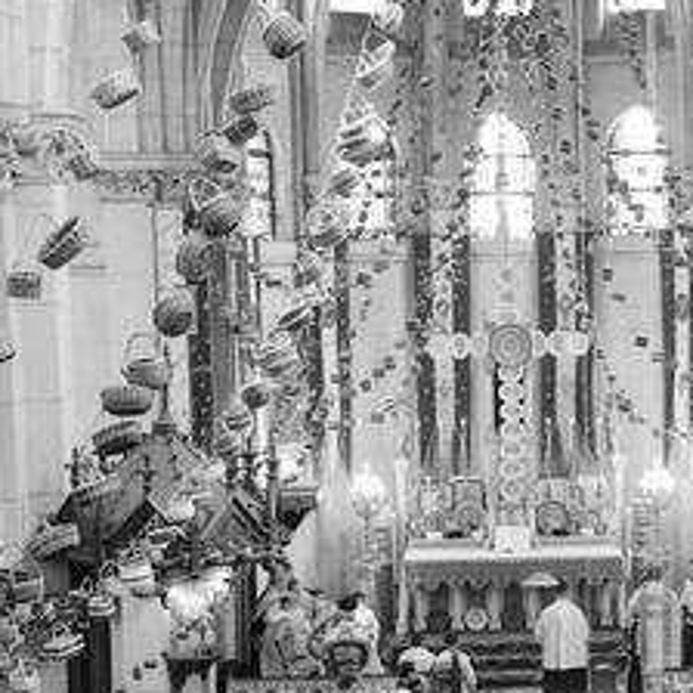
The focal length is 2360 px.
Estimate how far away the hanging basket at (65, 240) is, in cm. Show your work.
Edges: (39, 265), (85, 228)
Real size ~ 30.0 cm
Size in pixels = sqrt((85 - 39)**2 + (265 - 228)**2) = 59 px
Distance = focal length * real size / size in pixels = 2360 * 30.0 / 59 = 1200.0 cm
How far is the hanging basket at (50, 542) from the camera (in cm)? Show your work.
Edges: (27, 552), (78, 528)
Real size ~ 30.0 cm
Size in pixels = sqrt((78 - 27)**2 + (552 - 528)**2) = 56 px
Distance = focal length * real size / size in pixels = 2360 * 30.0 / 56 = 1264.3 cm
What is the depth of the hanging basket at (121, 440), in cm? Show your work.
Edges: (92, 448), (144, 428)
Real size ~ 27.8 cm
Size in pixels = sqrt((144 - 92)**2 + (448 - 428)**2) = 56 px
Distance = focal length * real size / size in pixels = 2360 * 27.8 / 56 = 1171.6 cm
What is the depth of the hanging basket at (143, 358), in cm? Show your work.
Edges: (146, 331), (146, 390)
Real size ~ 29.0 cm
Size in pixels = 390 - 331 = 59 px
Distance = focal length * real size / size in pixels = 2360 * 29.0 / 59 = 1160.0 cm
